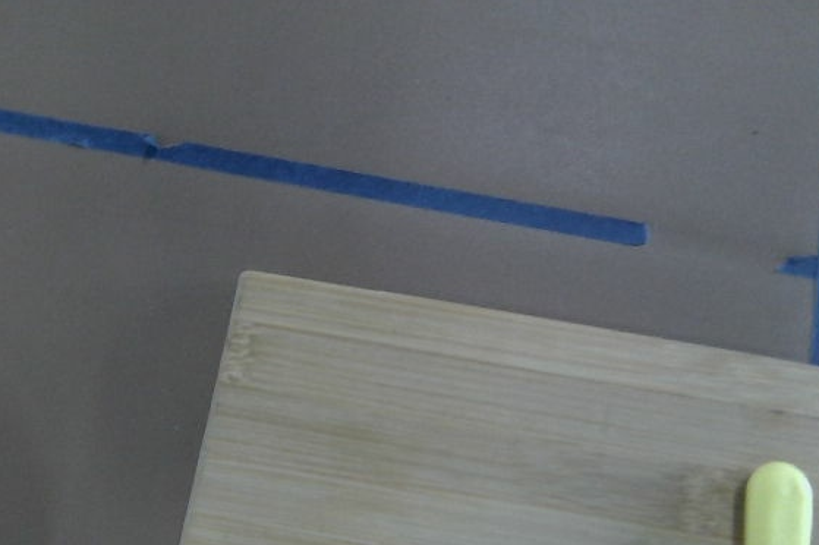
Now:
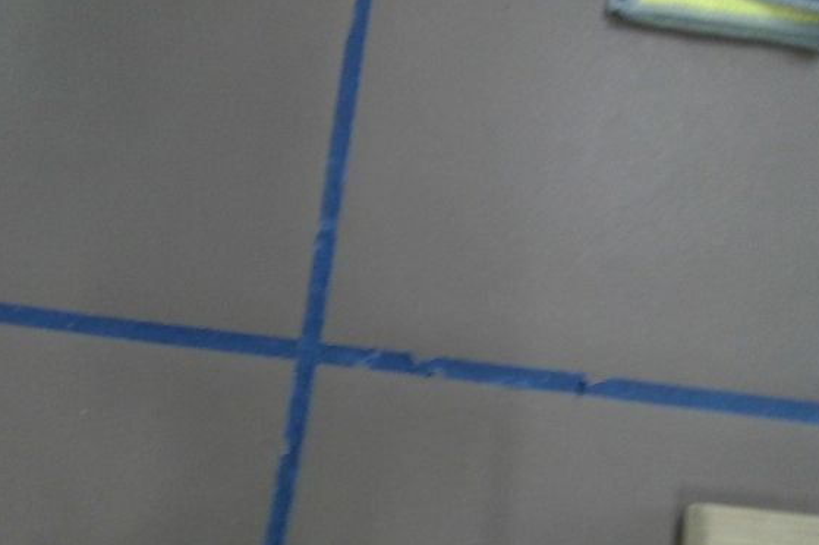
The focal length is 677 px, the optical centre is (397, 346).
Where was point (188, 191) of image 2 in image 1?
out of view
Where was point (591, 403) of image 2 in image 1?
[159, 167]
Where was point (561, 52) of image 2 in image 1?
out of view
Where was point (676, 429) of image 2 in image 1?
[249, 201]
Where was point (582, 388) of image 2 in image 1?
[151, 152]
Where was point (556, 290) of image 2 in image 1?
[138, 45]
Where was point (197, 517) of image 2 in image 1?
out of view
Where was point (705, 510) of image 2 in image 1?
[245, 275]
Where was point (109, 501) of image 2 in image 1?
out of view
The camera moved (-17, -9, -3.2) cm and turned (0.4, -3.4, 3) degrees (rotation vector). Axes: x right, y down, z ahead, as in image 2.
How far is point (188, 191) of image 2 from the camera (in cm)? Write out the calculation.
Same point in image 1: out of view, so can't triangulate
Depth ≈ 33.2 cm
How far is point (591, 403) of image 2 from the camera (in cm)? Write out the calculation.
Same point in image 1: (159, 167)
Lens distortion: small
Without the rotation = (159, 167) rotated by (-0.4, 3.4, -3) degrees = (195, 187)
Disparity in x = 195 - 591 = -396 px
Pixels from centre = 195 - 397 = -202 px
Depth = (focal length × move right - pixels from centre × move ahead) / disparity = (677 × (-17) - (-202) × (-3.2)) / (-396) = (-11509 - 646.4) / (-396) = -12155.4 / (-396) = 30.7 cm
